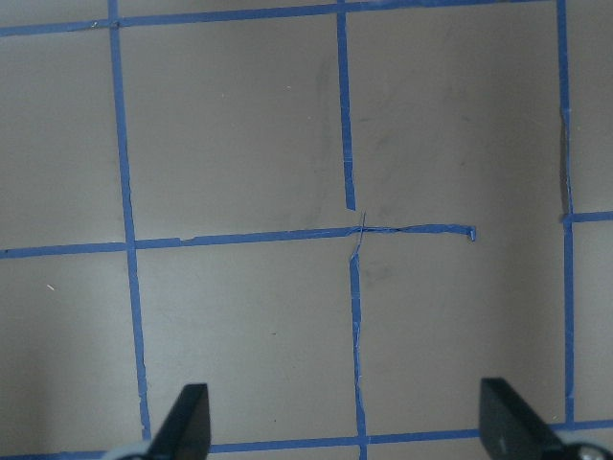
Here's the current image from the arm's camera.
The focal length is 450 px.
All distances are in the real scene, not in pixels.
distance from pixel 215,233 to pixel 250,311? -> About 9.5 cm
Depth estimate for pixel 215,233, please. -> About 48.7 cm
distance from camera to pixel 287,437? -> About 50.4 cm
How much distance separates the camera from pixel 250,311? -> About 49.3 cm
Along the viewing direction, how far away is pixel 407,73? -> About 47.3 cm
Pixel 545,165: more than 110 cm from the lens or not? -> Nope
